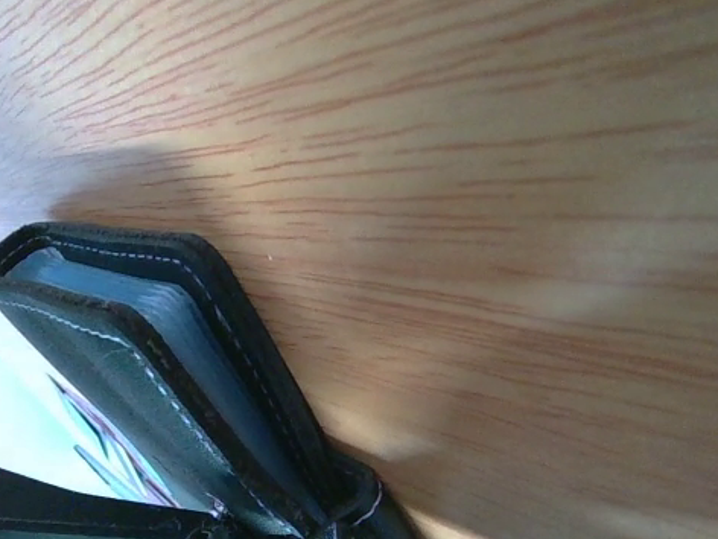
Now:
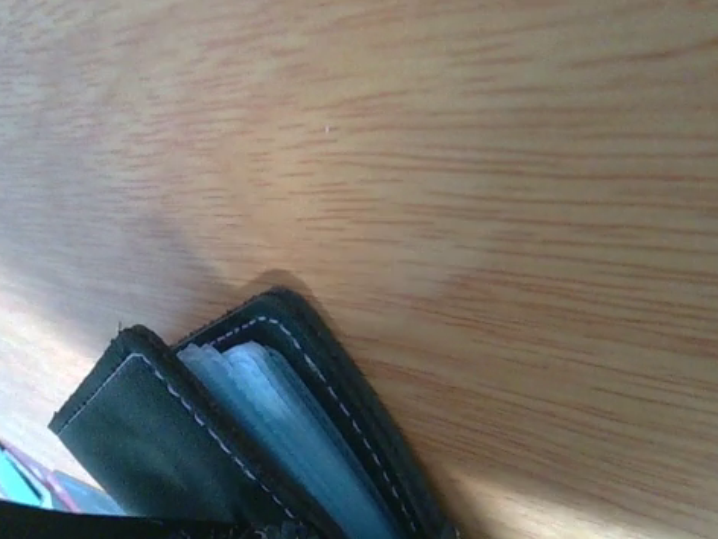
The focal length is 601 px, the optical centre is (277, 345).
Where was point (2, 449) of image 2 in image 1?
[63, 393]
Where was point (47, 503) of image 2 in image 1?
[108, 438]
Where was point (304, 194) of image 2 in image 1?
out of view
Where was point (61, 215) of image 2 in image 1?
out of view
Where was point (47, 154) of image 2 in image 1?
out of view
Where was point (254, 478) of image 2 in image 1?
moved
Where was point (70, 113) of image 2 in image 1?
out of view
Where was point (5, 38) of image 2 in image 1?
out of view
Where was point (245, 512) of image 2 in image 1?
on the gripper
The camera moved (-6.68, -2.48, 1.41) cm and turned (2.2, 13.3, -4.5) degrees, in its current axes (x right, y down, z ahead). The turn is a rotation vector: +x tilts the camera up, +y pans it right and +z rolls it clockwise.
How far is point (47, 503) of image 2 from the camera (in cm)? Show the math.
In image 1: (108, 438)
Lens distortion: small
Corrected for the turn = (108, 438) rotated by (-2.2, -13.3, 4.5) degrees = (-67, 452)
Shift in x = -67 - 47 = -114 px
Pixels from centre = -67 - 277 = -344 px
Depth = (focal length * move right - pixels from centre * move ahead) / shift = (601 * (-6.68) - (-344) * 1.41) / (-114) = (-4014.68 - (-485.04)) / (-114) = -3529.64 / (-114) = 31.0 cm
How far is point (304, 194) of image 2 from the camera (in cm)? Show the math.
In image 1: out of view, so can't triangulate
Estimated depth ~ 7.0 cm
